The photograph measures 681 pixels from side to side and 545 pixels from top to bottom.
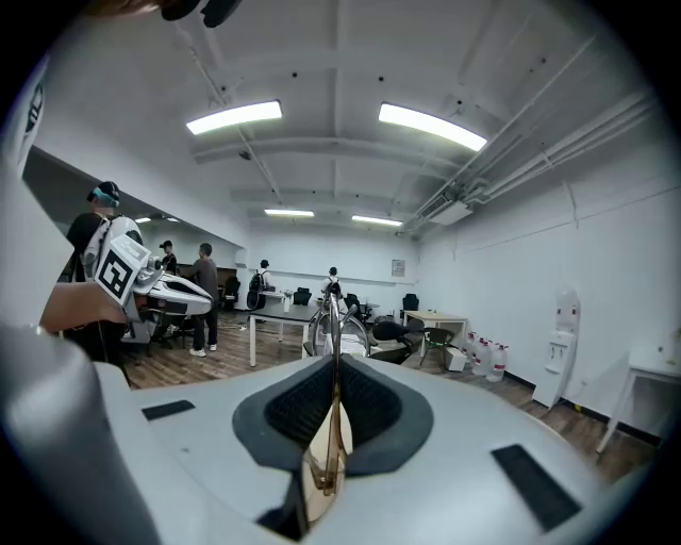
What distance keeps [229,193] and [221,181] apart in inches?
15.56

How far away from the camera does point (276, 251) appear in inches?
186.48

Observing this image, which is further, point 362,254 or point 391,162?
point 362,254

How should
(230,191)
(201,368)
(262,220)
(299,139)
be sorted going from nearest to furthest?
(201,368), (299,139), (230,191), (262,220)

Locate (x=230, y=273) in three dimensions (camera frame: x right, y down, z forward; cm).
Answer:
(-348.2, -3.7, 453.9)

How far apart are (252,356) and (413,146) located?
154.54 inches

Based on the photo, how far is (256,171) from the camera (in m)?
2.824

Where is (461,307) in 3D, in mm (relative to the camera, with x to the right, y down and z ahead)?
(2493, 677, 2813)

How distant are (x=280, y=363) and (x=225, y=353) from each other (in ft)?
2.778

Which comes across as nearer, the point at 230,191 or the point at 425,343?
the point at 425,343

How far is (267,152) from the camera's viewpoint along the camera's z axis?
7.185 ft

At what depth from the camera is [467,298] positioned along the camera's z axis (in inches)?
105.28

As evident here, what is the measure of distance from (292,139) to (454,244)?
385.0 cm

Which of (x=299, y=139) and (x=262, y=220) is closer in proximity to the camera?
(x=299, y=139)

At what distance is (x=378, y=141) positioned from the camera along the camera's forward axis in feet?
6.887

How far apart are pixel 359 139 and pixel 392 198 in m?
1.820

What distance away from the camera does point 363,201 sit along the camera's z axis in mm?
3663

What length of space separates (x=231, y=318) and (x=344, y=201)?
160.34 inches

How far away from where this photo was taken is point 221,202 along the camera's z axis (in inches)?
125.79

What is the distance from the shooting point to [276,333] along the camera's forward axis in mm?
3204

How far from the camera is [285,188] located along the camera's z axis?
3.489 meters

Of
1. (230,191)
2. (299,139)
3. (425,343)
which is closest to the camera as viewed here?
(299,139)

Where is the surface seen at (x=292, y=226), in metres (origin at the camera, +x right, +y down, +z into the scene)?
(-1.481, -1.488, 4.756)
